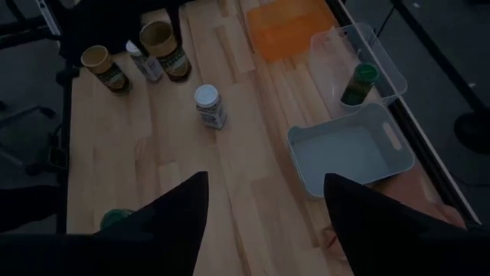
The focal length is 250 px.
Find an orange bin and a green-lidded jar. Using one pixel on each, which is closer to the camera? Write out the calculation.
Orange bin: at (286, 21), depth ≈ 67.5 cm
Green-lidded jar: at (366, 73), depth ≈ 46.1 cm
Depths: 46.1 < 67.5
Closer to the camera: green-lidded jar
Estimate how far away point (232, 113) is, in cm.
57.8
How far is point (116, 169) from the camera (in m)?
0.539
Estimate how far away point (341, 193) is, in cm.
9.1
